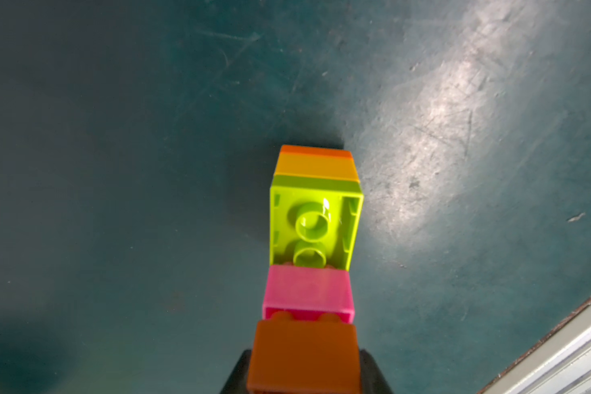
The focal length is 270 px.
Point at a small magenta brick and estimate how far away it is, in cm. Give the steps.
Position in the image: (305, 292)
Edge pixels: (265, 291), (352, 296)
Apparent span = √((352 - 265)² + (296 - 291)²) = 87 px
True span ≈ 3.1 cm
Distance = focal length · true span / apparent span = 270 · 3.1 / 87 = 9.6 cm
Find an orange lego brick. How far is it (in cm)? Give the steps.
Position in the image: (303, 386)
Edge pixels: (249, 369), (360, 373)
Apparent span = √((360 - 249)² + (373 - 369)²) = 111 px
True span ≈ 3.2 cm
Distance = focal length · true span / apparent span = 270 · 3.2 / 111 = 7.8 cm
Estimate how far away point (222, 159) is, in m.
0.127
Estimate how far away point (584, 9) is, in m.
0.097
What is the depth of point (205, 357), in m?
0.211
